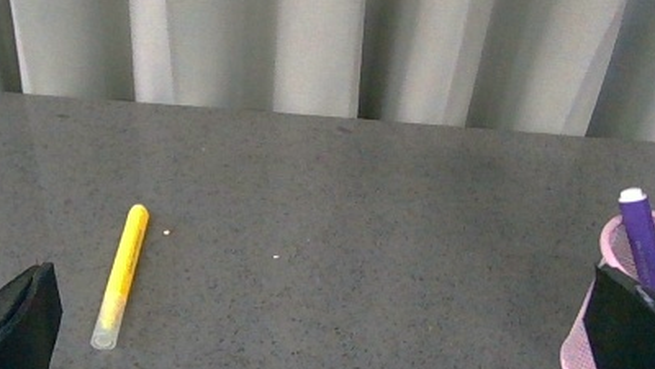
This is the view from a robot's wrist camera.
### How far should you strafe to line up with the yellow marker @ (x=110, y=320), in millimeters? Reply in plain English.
The lateral move that lines the hand up with the yellow marker @ (x=110, y=320) is 102 millimeters left.

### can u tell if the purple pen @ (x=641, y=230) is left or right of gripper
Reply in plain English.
Relative to the end effector, the purple pen @ (x=641, y=230) falls on the right.

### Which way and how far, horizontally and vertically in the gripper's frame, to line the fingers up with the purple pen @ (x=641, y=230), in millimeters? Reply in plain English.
The alignment correction needed for the purple pen @ (x=641, y=230) in the gripper's frame is 202 millimeters right and 144 millimeters down.

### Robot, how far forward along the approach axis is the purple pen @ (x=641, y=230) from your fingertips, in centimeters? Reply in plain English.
The forward offset of the purple pen @ (x=641, y=230) from the gripper's fingertips along the gripper's pointing direction is 20.9 centimeters.

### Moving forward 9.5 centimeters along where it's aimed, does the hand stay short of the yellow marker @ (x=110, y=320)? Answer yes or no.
Yes

